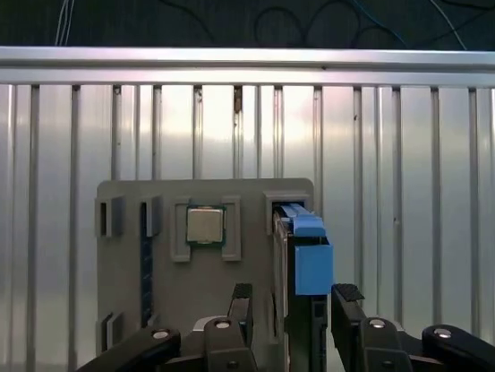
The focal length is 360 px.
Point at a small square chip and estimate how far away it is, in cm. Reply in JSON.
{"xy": [206, 225], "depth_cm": 32.5}
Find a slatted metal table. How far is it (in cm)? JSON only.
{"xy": [416, 211], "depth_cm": 35.4}
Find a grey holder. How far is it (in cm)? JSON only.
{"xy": [254, 211], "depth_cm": 33.9}
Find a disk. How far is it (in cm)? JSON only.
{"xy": [310, 261], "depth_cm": 19.0}
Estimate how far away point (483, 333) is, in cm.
35.0
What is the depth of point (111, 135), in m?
0.347
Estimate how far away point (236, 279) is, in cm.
33.7
